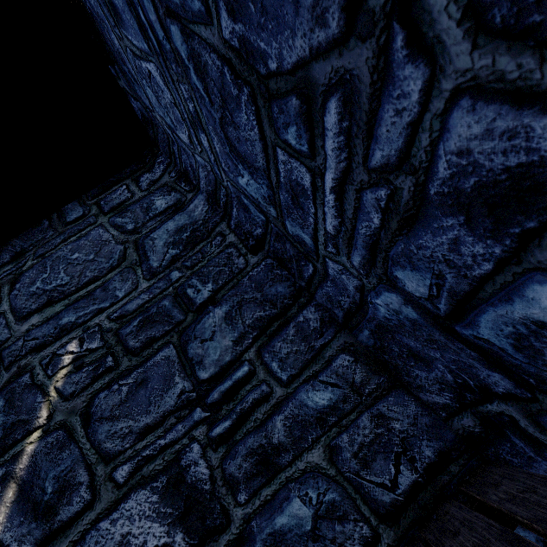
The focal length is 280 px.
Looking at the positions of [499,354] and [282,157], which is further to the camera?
[282,157]

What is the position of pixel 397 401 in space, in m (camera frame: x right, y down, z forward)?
(0.88, 0.91, 1.97)

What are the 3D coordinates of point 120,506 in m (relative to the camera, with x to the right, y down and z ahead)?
(-1.09, 1.67, 1.98)

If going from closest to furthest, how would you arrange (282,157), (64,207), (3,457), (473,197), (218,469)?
(473,197) → (282,157) → (218,469) → (3,457) → (64,207)

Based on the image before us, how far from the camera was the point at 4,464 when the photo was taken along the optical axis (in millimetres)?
2230

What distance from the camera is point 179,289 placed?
9.08 ft

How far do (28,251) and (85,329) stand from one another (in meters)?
1.52

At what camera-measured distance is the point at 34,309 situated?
9.58ft

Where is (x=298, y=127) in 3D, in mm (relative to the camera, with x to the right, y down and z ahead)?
(112, -652, 1235)

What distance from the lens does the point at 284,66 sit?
106 cm

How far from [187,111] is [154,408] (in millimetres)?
2433

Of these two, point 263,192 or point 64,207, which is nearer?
point 263,192

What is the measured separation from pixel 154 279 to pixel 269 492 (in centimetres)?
212

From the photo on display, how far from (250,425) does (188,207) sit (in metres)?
2.40

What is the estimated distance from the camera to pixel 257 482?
6.31ft

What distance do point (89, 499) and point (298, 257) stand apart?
239cm

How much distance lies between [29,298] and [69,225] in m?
0.98

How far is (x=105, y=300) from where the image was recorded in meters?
2.84

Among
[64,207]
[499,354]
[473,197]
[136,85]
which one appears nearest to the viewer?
[473,197]

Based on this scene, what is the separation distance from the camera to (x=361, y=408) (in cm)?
204

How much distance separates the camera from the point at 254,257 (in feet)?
8.96

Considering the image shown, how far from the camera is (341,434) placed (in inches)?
78.2

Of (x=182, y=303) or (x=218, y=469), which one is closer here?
(x=218, y=469)
